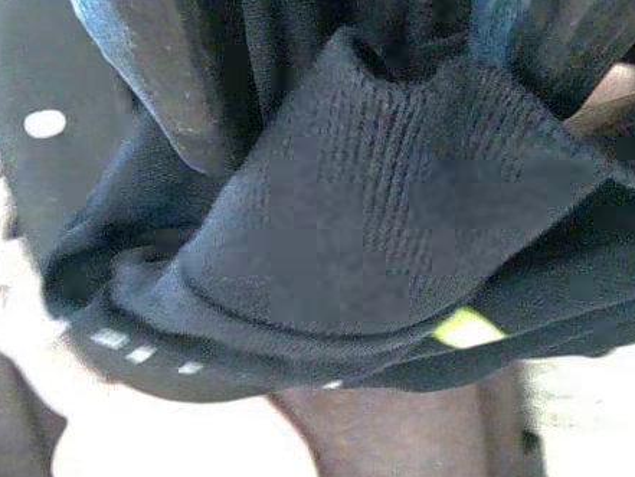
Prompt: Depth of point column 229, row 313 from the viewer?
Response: 91 millimeters

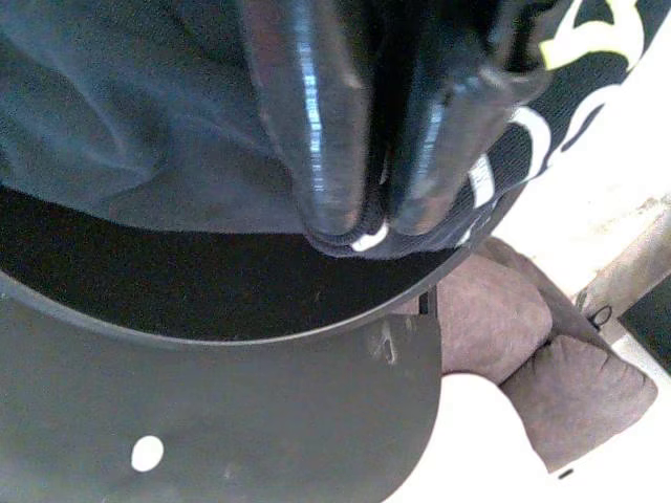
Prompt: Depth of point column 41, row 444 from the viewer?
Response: 235 millimeters

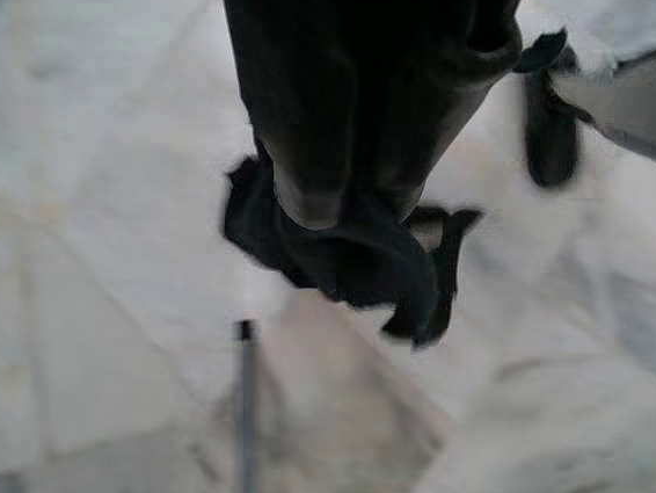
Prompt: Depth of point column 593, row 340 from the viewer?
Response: 644 millimeters

